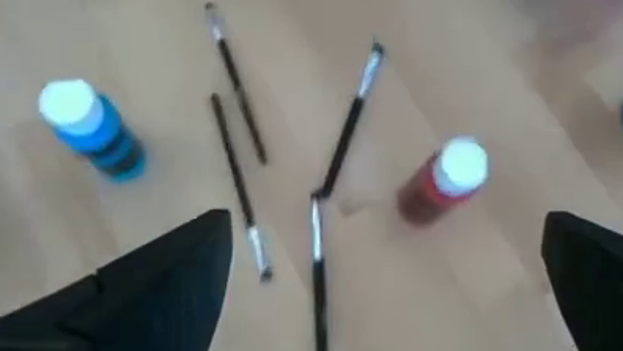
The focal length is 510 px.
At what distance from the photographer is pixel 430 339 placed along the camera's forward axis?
344 millimetres

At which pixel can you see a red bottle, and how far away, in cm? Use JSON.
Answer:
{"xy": [442, 181], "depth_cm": 28.1}

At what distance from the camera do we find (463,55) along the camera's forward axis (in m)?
0.405

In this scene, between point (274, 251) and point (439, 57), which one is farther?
point (439, 57)

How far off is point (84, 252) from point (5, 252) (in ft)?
0.161

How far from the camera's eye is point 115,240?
0.352 metres

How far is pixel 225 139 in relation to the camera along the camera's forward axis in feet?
1.218

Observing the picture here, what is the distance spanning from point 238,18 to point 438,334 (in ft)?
0.913

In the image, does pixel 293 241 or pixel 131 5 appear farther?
pixel 131 5

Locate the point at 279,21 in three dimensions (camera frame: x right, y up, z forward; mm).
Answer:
(-25, 123, 405)

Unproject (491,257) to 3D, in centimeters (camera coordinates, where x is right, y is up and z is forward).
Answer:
(12.9, -5.8, 36.1)

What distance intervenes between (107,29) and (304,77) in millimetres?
155

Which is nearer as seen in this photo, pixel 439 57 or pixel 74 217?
pixel 74 217

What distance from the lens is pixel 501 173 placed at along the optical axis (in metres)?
0.378

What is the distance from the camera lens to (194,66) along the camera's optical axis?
0.390 metres

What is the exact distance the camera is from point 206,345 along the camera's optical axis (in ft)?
0.322

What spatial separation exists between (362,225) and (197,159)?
0.126m

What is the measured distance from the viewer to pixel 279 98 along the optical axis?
387 mm
